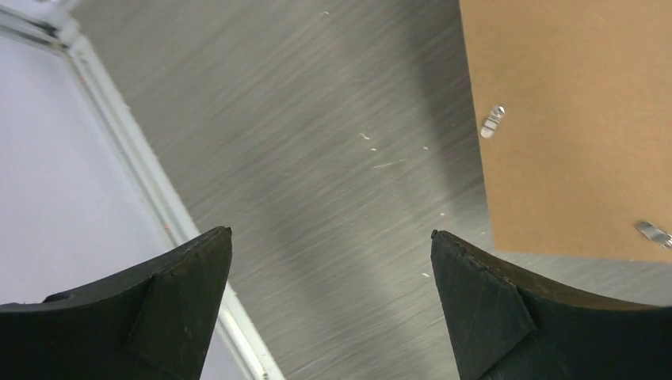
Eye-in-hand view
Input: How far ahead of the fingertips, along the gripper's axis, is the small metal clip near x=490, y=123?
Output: 0.093 m
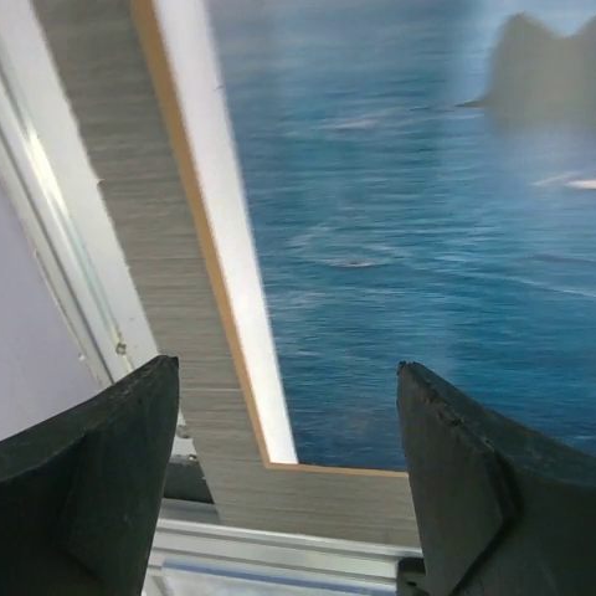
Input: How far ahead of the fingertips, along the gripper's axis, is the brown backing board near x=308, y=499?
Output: 0.038 m
